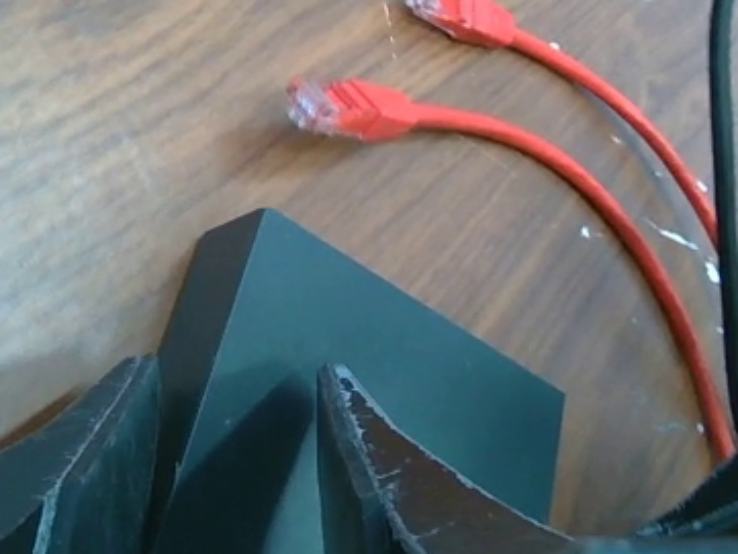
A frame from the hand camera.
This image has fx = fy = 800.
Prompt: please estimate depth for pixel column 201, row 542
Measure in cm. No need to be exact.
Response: roughly 14 cm

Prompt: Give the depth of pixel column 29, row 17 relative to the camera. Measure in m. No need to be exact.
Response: roughly 0.16 m

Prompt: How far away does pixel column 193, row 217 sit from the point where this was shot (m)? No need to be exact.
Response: roughly 0.17 m

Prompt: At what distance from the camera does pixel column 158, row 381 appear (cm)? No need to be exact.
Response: roughly 14 cm

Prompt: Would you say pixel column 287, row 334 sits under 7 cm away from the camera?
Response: no

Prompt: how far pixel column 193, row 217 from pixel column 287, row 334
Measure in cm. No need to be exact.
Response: roughly 4 cm

